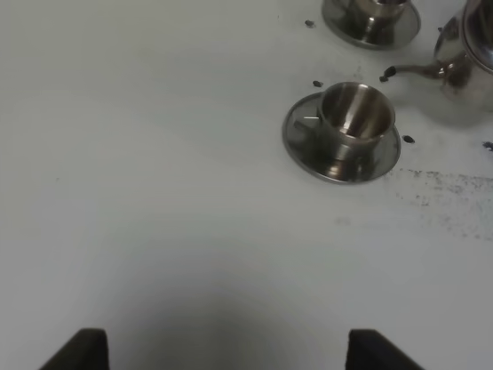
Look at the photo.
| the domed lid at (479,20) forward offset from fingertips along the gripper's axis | 28.5 centimeters |
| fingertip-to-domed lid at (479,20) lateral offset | right by 17.5 centimeters |
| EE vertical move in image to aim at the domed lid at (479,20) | up |
